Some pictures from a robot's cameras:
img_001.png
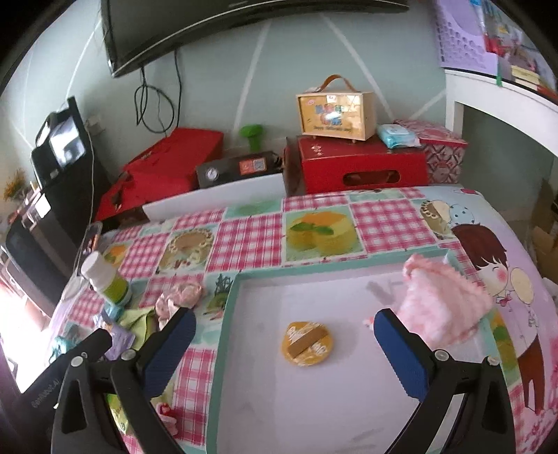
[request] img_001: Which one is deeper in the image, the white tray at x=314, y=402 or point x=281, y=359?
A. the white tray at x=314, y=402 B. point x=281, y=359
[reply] B
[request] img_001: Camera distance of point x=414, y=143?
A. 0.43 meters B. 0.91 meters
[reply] A
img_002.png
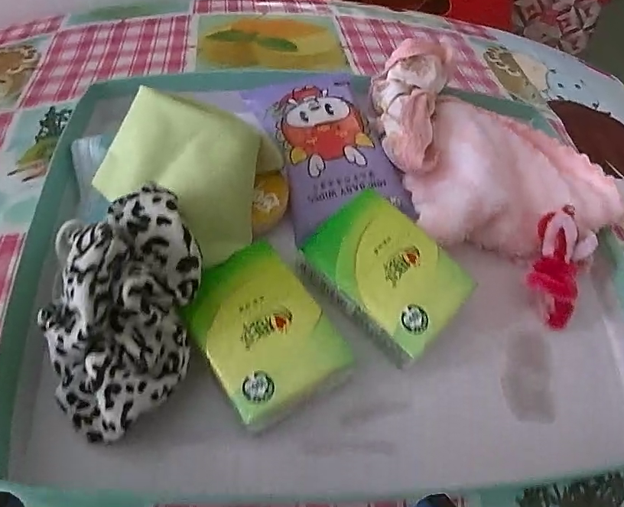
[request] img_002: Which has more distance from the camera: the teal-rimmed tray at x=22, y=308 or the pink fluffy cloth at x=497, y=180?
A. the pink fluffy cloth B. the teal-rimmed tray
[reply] A
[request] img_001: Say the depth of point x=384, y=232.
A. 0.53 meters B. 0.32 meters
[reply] B
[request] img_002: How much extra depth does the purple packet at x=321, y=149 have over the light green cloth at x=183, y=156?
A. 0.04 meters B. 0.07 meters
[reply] A
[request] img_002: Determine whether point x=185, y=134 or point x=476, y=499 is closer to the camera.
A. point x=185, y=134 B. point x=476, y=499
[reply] B
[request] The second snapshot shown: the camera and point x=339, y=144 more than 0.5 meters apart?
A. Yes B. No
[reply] B
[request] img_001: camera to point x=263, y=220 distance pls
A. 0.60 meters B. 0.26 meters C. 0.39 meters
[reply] C
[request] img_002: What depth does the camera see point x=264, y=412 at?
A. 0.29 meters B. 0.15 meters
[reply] B
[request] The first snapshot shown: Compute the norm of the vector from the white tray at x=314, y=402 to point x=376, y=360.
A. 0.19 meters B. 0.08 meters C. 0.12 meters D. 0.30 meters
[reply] B
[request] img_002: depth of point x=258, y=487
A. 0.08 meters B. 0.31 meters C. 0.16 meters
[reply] C
